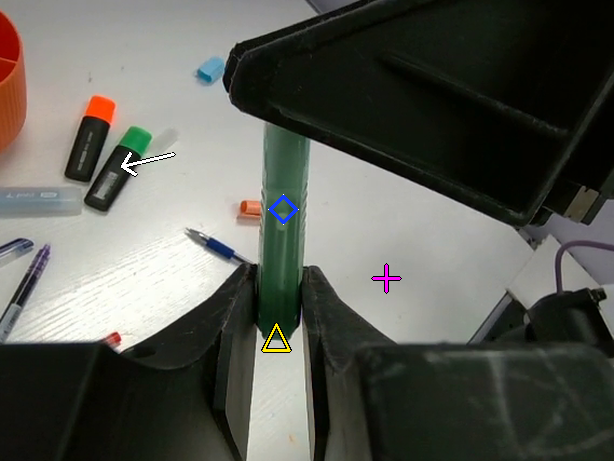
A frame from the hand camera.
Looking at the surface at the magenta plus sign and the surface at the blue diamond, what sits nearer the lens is the surface at the blue diamond.
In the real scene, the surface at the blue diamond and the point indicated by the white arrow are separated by 34.8 cm, point to point.
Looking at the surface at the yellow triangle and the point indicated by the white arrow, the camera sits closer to the surface at the yellow triangle.
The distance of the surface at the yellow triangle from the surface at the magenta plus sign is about 39.6 cm.
